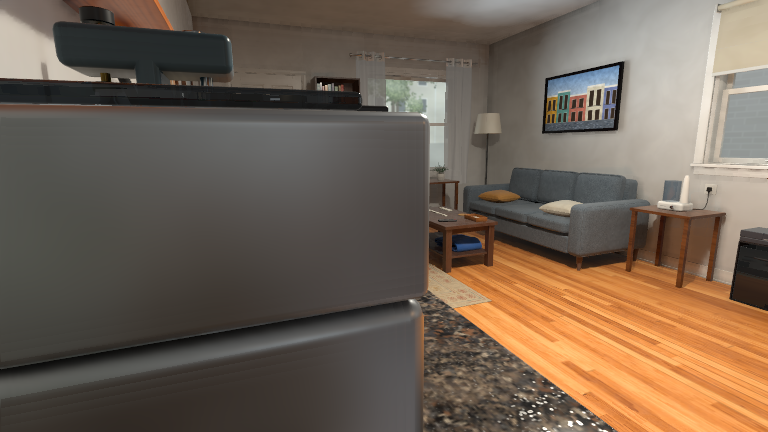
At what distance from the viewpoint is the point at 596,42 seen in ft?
13.009

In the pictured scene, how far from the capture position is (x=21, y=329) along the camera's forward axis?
0.129 meters

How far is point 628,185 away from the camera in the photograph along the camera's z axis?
11.767 feet

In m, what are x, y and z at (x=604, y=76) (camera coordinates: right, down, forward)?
(2.272, -1.437, 3.894)

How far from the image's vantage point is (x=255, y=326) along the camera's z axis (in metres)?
0.164

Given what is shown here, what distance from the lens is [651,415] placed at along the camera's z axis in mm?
1594

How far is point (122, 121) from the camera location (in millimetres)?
129

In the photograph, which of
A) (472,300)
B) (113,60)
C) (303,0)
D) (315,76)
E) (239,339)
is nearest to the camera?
(239,339)

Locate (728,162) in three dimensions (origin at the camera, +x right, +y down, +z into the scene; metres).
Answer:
(2.760, -0.429, 3.028)

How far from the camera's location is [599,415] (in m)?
1.598

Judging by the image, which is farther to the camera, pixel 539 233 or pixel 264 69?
pixel 264 69

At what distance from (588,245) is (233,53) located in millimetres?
4300

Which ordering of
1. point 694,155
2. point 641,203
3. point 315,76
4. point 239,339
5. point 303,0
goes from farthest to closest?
point 315,76, point 303,0, point 641,203, point 694,155, point 239,339

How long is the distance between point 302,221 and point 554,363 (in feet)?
7.168

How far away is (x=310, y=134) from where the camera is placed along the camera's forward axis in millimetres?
152

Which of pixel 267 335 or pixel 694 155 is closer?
pixel 267 335

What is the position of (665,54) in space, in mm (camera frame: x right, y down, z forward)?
(2493, -1430, 3347)

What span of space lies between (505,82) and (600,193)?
92.46 inches

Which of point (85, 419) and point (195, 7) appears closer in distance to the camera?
point (85, 419)

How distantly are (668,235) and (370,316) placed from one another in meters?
4.173

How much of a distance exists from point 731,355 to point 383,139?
275.6 cm

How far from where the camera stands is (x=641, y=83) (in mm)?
3563

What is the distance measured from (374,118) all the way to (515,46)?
18.688 feet
